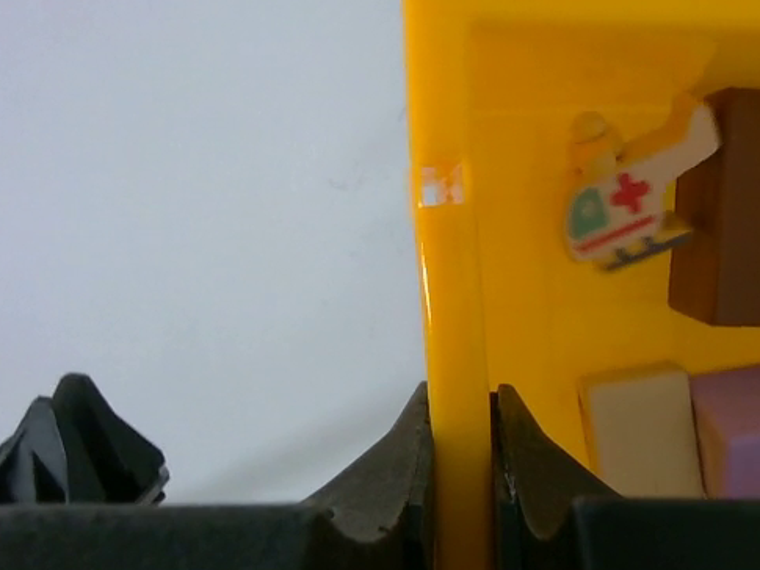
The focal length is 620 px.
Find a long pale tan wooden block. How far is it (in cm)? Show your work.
Pixel: (638, 411)
Edges: (593, 443), (695, 429)
Span in the image = √((695 − 593)² + (443 − 429)²) = 103 px
Real span ≈ 3.2 cm
Distance = focal length × real span ÷ span in the image = 620 × 3.2 ÷ 103 = 19.3 cm
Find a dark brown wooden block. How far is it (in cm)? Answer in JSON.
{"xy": [752, 202], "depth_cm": 16.5}
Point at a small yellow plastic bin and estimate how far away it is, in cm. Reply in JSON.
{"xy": [516, 46], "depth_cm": 11.3}
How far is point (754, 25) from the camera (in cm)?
10.9
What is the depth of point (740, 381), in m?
0.185
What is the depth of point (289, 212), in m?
0.692
